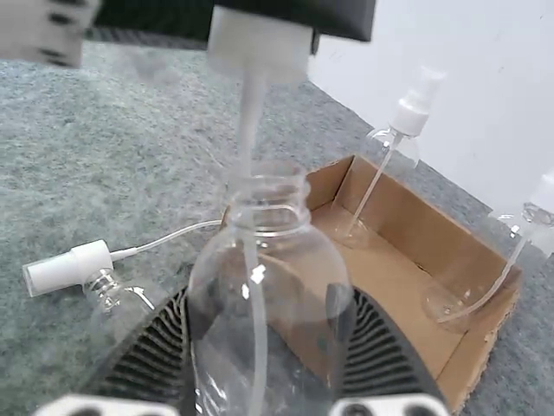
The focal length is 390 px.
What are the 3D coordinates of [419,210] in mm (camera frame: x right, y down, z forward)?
(133, 1, 385)

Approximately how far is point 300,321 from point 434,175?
0.542 meters

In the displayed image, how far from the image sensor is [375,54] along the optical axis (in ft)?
1.952

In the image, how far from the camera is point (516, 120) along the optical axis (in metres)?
0.502

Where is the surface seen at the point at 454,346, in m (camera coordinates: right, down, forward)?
(0.154, 0.125, 0.358)

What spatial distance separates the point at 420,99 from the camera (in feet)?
1.018

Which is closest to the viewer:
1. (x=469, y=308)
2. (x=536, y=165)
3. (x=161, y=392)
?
(x=161, y=392)

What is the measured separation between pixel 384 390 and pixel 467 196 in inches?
21.54

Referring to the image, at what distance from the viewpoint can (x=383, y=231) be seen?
0.423 m

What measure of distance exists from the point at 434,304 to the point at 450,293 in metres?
0.019

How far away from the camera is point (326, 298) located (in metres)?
0.102

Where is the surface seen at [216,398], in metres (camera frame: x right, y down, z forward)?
(-0.019, 0.052, 0.107)

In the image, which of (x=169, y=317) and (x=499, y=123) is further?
(x=499, y=123)

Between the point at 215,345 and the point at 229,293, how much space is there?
0.016 m

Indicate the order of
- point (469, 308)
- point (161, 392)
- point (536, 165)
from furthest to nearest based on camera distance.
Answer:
point (536, 165) > point (469, 308) > point (161, 392)

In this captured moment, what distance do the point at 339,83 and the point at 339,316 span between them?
60.7cm

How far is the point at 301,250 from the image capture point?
0.100 m

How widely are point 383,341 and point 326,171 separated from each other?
1.023 feet

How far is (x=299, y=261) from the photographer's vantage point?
99mm

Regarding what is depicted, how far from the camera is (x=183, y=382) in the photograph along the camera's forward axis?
0.091 metres

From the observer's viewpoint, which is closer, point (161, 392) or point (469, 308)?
point (161, 392)

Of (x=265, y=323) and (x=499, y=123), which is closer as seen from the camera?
(x=265, y=323)

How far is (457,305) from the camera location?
364mm
